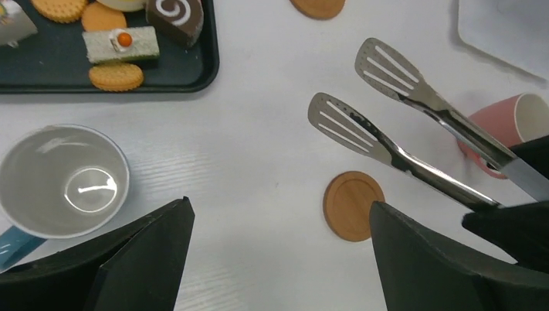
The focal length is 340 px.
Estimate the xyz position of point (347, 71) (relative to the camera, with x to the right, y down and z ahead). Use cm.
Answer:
(10.0, -11.4, 45.7)

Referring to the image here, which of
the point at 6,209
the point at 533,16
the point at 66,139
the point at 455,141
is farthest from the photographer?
the point at 533,16

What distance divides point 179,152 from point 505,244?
12.08 inches

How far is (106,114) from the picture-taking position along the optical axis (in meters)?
0.35

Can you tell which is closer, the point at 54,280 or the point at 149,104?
the point at 54,280

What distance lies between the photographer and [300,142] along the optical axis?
417mm

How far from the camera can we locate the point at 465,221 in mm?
223

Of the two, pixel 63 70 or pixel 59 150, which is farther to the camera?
pixel 63 70

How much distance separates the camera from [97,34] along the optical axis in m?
0.32

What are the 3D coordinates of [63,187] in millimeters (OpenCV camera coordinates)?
(-195, 30, 318)

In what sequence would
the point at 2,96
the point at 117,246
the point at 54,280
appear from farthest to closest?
the point at 2,96
the point at 117,246
the point at 54,280

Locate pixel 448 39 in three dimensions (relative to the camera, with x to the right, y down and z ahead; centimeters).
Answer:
(28.2, -18.8, 53.2)

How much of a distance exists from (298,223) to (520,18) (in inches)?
22.57

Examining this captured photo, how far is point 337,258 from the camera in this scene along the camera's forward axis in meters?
0.41

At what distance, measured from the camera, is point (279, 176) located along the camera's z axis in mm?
401

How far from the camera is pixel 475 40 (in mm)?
541

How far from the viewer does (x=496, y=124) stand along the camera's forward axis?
1.414 feet

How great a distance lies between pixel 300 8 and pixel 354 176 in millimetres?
231

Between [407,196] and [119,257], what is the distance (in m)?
0.43

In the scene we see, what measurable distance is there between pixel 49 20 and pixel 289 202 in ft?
1.03

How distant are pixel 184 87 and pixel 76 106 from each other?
10.6cm

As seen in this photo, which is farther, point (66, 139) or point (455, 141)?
point (455, 141)

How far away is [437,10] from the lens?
534 millimetres
